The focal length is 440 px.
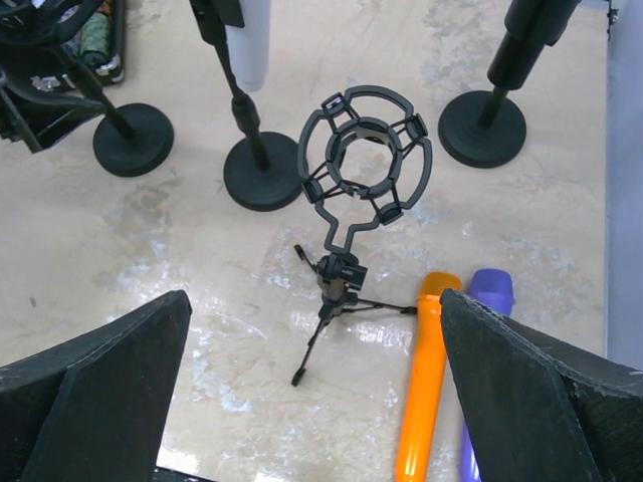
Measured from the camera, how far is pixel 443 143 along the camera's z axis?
0.56 metres

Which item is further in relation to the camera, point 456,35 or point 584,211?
point 456,35

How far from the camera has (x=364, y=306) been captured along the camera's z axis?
508 millimetres

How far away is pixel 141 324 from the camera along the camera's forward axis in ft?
0.37

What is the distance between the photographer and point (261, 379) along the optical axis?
488 millimetres

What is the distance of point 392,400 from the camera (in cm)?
47.3

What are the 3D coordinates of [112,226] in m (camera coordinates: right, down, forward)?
(-0.271, -0.019, 0.561)

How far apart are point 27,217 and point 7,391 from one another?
24.26 inches

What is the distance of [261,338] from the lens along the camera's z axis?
502 millimetres

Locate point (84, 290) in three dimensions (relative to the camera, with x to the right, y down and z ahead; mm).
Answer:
(-293, 62, 534)

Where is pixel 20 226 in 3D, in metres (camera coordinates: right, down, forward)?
(-0.399, -0.019, 0.569)

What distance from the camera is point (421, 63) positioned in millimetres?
612

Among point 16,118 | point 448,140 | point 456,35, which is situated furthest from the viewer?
point 456,35

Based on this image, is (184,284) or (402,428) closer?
(402,428)

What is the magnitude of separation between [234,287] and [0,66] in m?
0.31

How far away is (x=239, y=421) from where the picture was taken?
0.47 metres

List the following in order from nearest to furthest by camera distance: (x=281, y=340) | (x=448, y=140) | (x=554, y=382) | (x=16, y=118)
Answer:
(x=554, y=382), (x=16, y=118), (x=281, y=340), (x=448, y=140)

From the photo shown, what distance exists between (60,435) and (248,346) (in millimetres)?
434

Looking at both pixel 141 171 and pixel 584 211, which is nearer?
pixel 584 211

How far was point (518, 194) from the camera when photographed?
21.27 inches

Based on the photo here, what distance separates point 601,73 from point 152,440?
69.4 centimetres

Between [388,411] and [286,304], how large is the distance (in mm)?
163

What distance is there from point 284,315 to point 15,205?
40.0cm
